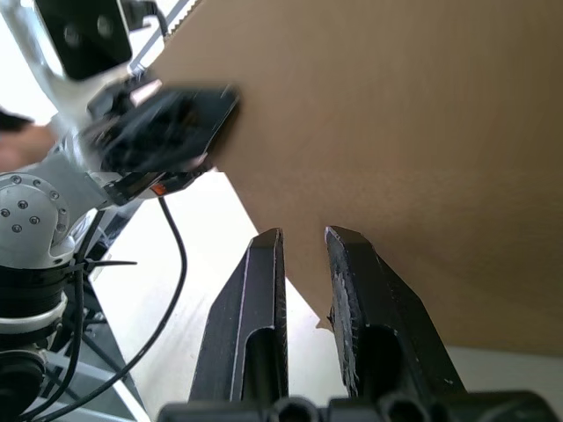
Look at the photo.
Q1. depth of the spot at pixel (185, 345) relative to the spot at pixel (32, 21), how much more
Answer in a sentence.
A1. The spot at pixel (185, 345) is farther by 0.147 m.

Q2. depth of the spot at pixel (60, 93) relative to the spot at pixel (415, 228), how much more
Answer in a sentence.
A2. The spot at pixel (60, 93) is farther by 0.065 m.

Q3. depth of the spot at pixel (356, 69) relative to the spot at pixel (398, 331), how much more
Answer in a sentence.
A3. The spot at pixel (356, 69) is farther by 0.023 m.

Q4. I'd like the distance from the camera to the spot at pixel (341, 174). Tell me briefly.
A4. 0.102 m or so.

Q5. I need the actual distance from the spot at pixel (185, 345) to the spot at pixel (356, 69), not the on-screen one. Tell me briefly.
A5. roughly 0.268 m

Q6. Calculate the distance from the spot at pixel (60, 93) to the spot at pixel (398, 331). Tell me briefly.
A6. Estimated: 0.174 m.

